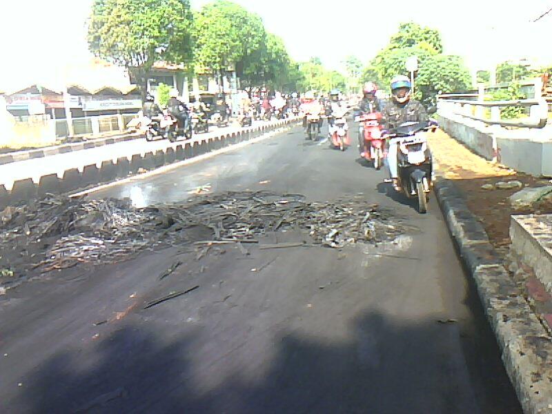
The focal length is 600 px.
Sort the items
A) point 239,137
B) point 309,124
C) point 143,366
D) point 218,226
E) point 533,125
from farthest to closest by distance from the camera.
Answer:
1. point 239,137
2. point 309,124
3. point 533,125
4. point 218,226
5. point 143,366

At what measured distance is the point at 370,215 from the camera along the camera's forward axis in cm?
784

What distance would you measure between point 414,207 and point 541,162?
267cm

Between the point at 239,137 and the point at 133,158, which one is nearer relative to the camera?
the point at 133,158

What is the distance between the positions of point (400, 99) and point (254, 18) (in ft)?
185

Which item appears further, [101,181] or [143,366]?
[101,181]

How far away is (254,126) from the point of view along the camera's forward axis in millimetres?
33594

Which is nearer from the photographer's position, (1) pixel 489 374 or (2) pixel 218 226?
(1) pixel 489 374

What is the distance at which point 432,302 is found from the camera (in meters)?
4.71

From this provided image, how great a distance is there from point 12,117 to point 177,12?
13095mm

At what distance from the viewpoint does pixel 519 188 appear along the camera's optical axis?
9055mm

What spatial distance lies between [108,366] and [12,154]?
73.4 feet

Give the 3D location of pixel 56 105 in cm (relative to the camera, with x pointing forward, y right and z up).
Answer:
(3891, -1420, 660)

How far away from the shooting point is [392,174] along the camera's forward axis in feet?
28.3

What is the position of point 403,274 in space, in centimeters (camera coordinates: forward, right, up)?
(546, 116, -62)

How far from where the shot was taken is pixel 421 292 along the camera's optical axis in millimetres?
4934

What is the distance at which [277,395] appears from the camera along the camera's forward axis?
10.9ft

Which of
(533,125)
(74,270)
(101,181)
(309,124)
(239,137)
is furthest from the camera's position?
(239,137)

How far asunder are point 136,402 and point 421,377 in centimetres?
163

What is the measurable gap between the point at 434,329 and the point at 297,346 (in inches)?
38.7

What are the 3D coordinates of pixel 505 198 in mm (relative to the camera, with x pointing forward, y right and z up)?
(8344, 3190, 120)

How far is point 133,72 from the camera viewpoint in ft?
130

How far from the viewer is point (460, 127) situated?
17.9 metres
